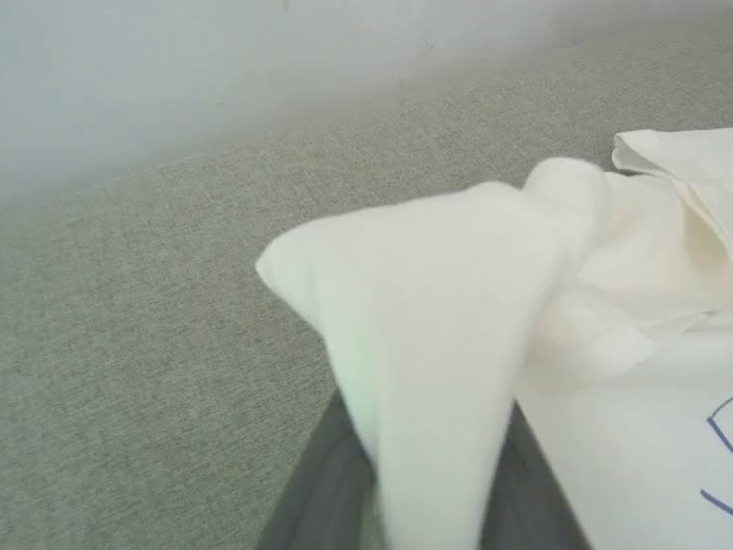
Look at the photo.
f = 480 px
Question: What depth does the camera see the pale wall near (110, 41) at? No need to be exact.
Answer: approx. 29 centimeters

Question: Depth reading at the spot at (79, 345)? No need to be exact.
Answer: approx. 19 centimeters

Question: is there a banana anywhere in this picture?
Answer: no, there's no banana in view.

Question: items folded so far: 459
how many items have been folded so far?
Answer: 459 items

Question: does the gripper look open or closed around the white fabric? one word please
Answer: closed

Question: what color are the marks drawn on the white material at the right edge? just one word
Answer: blue

